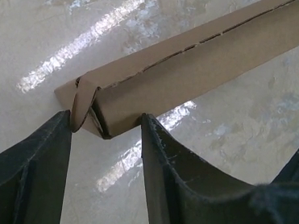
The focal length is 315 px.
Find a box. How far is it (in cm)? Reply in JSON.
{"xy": [222, 52], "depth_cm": 17.7}
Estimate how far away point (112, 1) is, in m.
0.297
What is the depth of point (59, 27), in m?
0.281
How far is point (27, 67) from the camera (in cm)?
26.8
